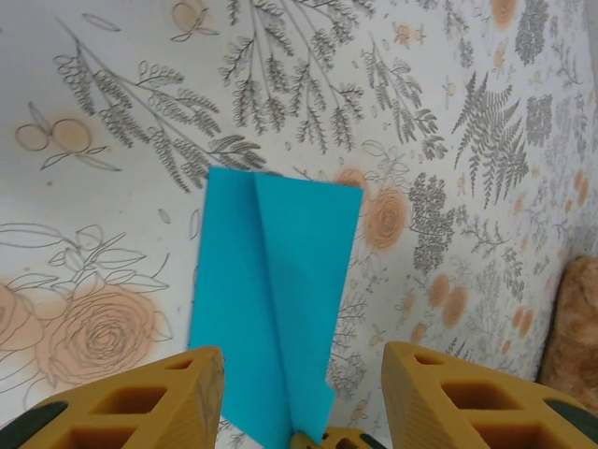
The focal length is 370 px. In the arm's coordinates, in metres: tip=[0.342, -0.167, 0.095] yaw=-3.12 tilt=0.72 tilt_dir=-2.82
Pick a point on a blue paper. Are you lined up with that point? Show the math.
Blue paper: pixel (277, 234)
Spot straight below the gripper: (175, 271)
Gap right in the picture ≈ 0.051 m
Gap up in the picture ≈ 0.007 m
Picture right, in the arm's axes = (cos(yaw), sin(yaw)) = (cos(-3.12), sin(-3.12)) = (-1.000, -0.022)
Picture up, in the arm's axes = (-sin(yaw), cos(yaw)) = (0.022, -1.000)
Move = gap right × picture right + gap up × picture up = 0.051 × (-1.000, -0.022) + 0.007 × (0.022, -1.000) = (-0.051, -0.008) m
Target = tip + move = (0.342, -0.167) + (-0.051, -0.008) = (0.291, -0.175) m
Distance to move = √((-0.051)² + (-0.008)²) = 0.052 m
Lined up (within 0.02 m)? 0.052 ≥ 0.02, so no
